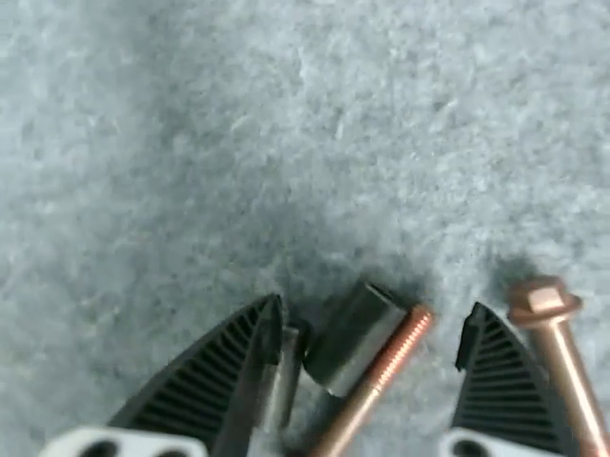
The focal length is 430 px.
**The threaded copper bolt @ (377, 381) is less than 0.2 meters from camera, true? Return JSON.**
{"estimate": true}

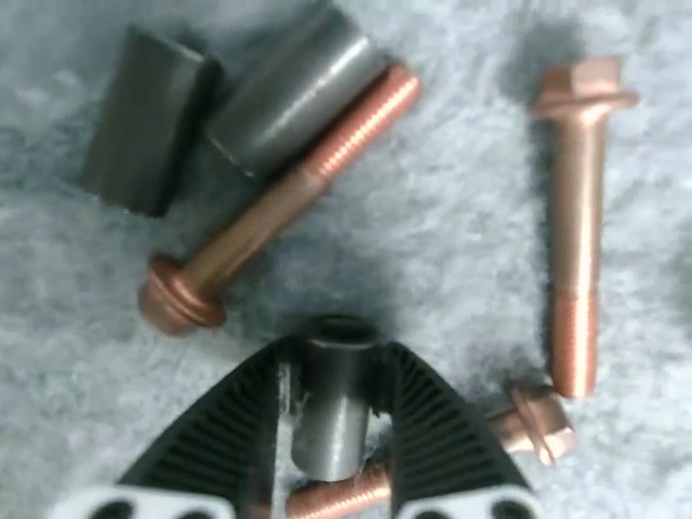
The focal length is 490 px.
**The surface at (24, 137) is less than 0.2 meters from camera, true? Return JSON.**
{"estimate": true}

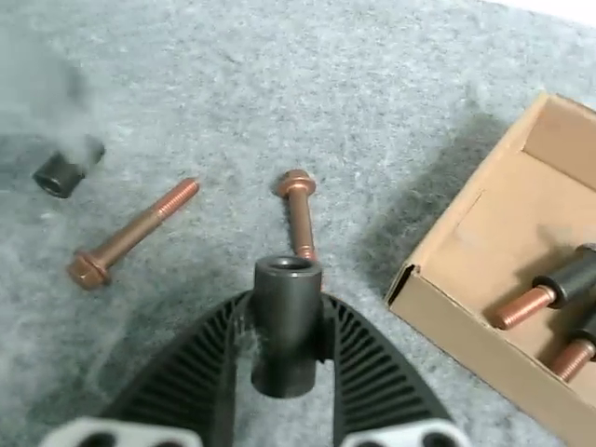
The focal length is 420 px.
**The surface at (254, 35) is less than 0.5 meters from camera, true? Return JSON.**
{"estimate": true}

